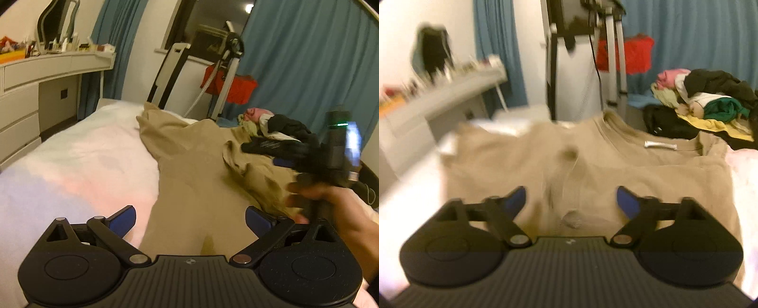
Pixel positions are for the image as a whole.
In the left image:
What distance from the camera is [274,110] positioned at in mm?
1402

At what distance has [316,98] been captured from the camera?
1.222 m

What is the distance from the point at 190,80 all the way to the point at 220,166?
4.698 ft

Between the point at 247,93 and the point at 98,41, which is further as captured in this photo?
the point at 98,41

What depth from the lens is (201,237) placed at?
24.3 cm

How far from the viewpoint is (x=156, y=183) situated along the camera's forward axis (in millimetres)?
310

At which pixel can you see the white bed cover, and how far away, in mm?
(78, 161), 273 mm

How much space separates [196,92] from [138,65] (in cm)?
75.1

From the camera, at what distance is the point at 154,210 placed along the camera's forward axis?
10.14 inches

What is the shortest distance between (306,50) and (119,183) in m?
1.717

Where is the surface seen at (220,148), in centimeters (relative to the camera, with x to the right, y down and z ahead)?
(7.6, -4.2, 44.6)

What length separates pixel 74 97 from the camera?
1.531 metres

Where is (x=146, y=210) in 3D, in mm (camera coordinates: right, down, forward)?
(-67, 69, 258)

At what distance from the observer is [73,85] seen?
1.422 m

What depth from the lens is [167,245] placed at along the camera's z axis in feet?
0.710

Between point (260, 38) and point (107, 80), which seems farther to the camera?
point (107, 80)

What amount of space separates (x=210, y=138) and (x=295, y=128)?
96.5 cm
